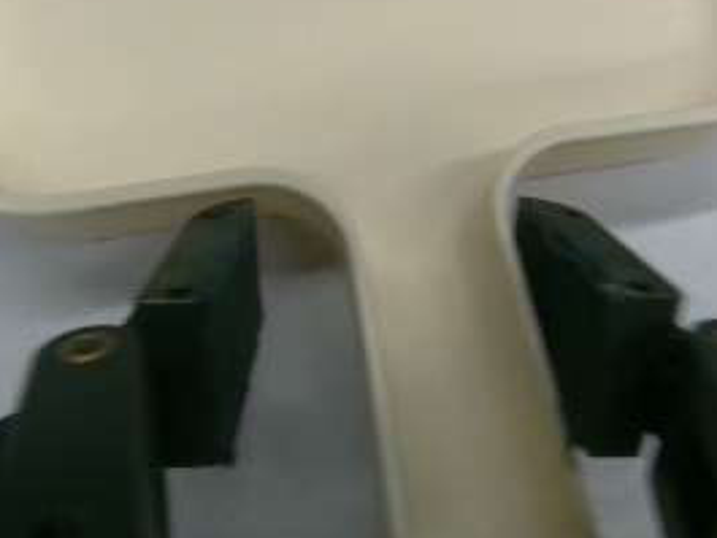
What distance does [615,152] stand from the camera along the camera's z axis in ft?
0.331

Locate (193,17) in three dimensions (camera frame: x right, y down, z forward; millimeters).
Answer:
(-35, -54, 127)

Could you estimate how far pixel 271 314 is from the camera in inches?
4.20

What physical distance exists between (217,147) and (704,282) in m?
0.097

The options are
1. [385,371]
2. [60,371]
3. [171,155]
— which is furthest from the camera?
[171,155]

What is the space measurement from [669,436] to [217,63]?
10.6 cm

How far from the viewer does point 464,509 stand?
0.088 meters

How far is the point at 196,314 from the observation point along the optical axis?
0.067 m

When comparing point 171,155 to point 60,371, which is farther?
point 171,155

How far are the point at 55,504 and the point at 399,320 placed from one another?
0.061m

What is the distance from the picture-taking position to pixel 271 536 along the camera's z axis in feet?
0.311

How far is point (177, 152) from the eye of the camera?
0.116m

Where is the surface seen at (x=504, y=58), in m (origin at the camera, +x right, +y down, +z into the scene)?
(0.029, -0.041, 0.116)

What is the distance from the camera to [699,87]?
11.7 centimetres

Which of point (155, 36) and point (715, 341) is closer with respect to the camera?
point (715, 341)

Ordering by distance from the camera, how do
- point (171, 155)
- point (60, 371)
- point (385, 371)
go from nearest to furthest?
point (60, 371)
point (385, 371)
point (171, 155)

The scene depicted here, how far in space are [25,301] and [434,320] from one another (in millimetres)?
74

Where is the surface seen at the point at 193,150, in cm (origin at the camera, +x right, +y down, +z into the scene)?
(-3.3, -2.3, 11.6)

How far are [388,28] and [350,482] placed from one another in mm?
88

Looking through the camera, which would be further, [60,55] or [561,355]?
[60,55]

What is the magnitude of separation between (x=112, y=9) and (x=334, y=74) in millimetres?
47

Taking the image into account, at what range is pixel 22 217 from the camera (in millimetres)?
89

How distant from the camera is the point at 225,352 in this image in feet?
0.238
